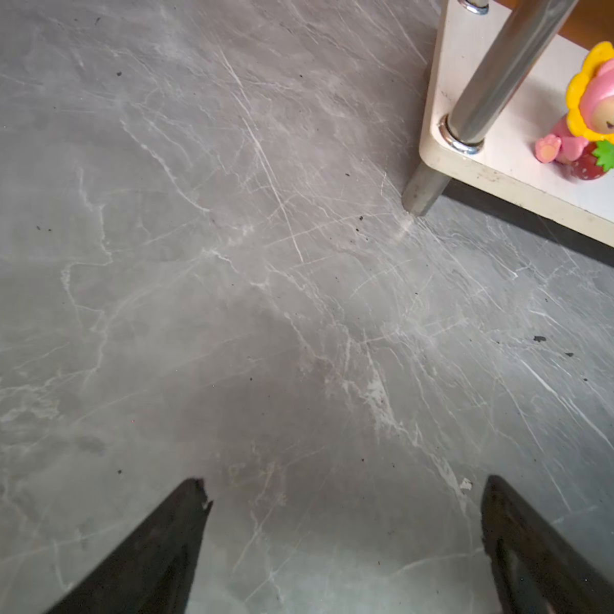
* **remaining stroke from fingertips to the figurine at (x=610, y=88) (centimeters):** 16
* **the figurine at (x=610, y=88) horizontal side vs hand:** right
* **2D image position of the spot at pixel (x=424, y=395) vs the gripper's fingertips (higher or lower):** higher
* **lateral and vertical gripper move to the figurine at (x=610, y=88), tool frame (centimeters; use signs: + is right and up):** [15, 10]
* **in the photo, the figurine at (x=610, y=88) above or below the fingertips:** above
